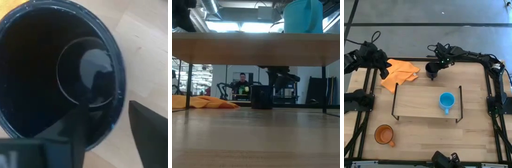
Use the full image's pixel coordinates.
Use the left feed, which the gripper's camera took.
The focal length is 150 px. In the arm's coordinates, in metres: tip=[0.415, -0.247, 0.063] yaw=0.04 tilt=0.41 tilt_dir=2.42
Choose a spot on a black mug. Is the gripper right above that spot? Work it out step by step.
Black mug: pixel (52, 70)
Spot straight below the gripper: (111, 109)
Error right in the picture ≈ -0.072 m
Error up in the picture ≈ 0.029 m
Picture right, in the arm's axes = (cos(yaw), sin(yaw)) = (cos(0.04), sin(0.04)) = (0.999, 0.040)
Picture up, in the arm's axes = (-sin(yaw), cos(yaw)) = (-0.040, 0.999)
Move = error right · picture right + error up · picture up = -0.072 · (0.999, 0.040) + 0.029 · (-0.040, 0.999) = (-0.073, 0.026) m
New position = tip + move = (0.415, -0.247) + (-0.073, 0.026) = (0.342, -0.221) m
Distance to move = √((-0.073)² + 0.026²) = 0.077 m
Lined up (within 0.02 m)? 0.077 ≥ 0.02, so no
